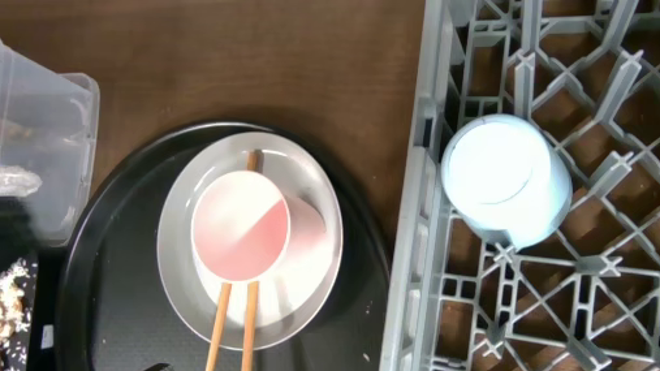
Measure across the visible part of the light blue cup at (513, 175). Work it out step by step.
Actual size ≈ 5.6 cm
Edges: (461, 214), (550, 148)
Size in pixels = √((550 − 461)² + (214 − 148)²) = 111 px
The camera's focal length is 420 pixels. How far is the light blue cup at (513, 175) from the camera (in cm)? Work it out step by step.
Depth = focal length × actual size ÷ size in pixels = 420 × 5.6 ÷ 111 = 21.2 cm
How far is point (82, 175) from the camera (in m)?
0.45
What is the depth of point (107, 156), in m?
0.45
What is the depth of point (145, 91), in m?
0.44
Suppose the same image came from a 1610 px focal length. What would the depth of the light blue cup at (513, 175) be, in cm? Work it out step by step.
Depth = focal length × actual size ÷ size in pixels = 1610 × 5.6 ÷ 111 = 81.2 cm
